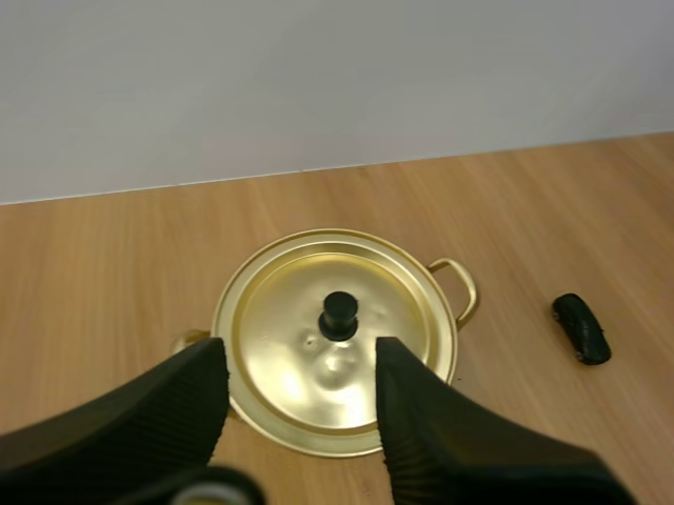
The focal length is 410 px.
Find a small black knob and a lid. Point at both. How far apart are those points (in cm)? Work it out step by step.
Small black knob: at (338, 321), depth ≈ 26.4 cm
Lid: at (305, 309), depth ≈ 29.2 cm
Difference across the image ≈ 2.4 cm
Depth difference = 29.2 − 26.4 = 2.8 cm
Straight-line distance = √(difference across the image² + depth difference²) = √(2.4² + 2.8²) = 3.7 cm
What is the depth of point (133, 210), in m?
0.42
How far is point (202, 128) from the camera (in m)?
0.40
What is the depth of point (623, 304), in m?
0.42
